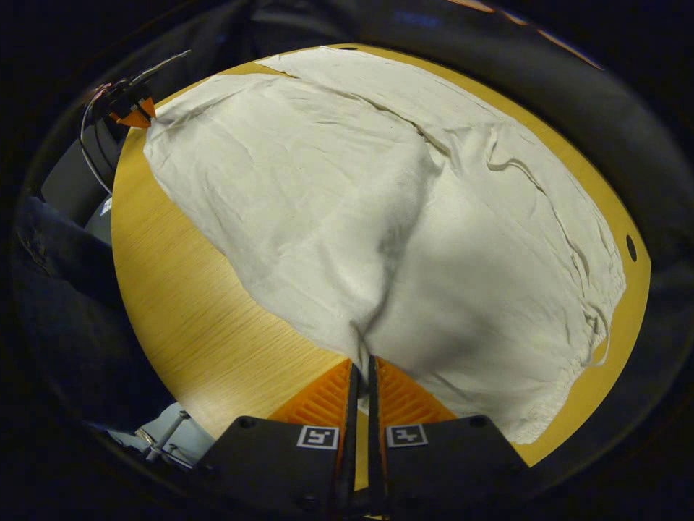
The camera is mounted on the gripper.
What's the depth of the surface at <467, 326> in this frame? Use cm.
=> 13.6 cm
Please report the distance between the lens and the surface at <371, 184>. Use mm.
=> 167 mm
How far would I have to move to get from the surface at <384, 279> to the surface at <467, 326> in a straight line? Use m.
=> 0.069 m
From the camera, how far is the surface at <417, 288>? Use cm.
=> 14.6 cm
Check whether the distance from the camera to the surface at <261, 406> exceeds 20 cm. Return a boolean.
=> false
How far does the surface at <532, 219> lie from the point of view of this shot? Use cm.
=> 16.0 cm
